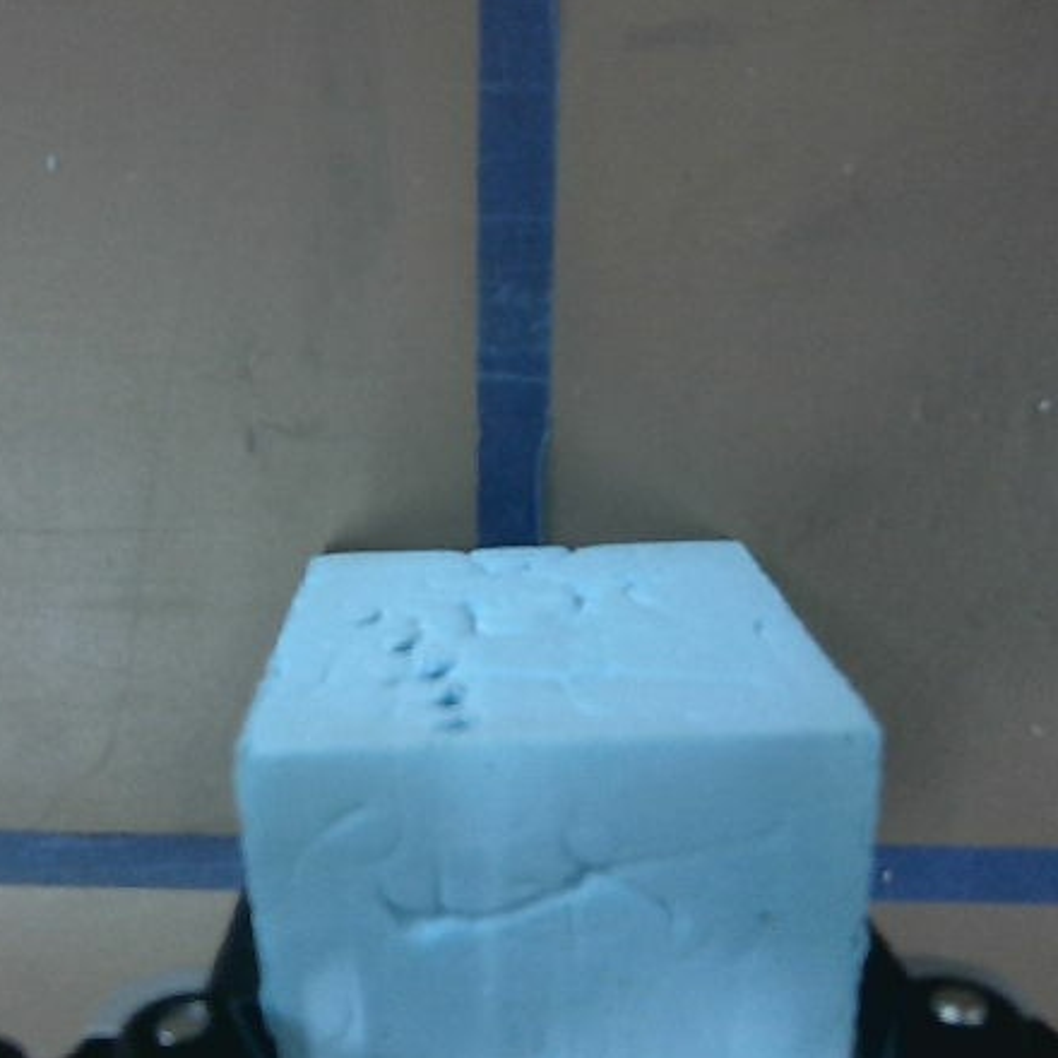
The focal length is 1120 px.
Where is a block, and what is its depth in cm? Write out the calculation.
Pixel: (559, 789)
Opposite edges: (241, 804), (876, 804)
Size in the image = 876 − 241 = 635 px
Physical size ≈ 5.9 cm
Depth = focal length × physical size / size in the image = 1120 × 5.9 / 635 = 10.4 cm
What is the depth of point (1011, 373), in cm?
14.9
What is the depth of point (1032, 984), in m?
0.175
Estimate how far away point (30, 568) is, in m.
0.163
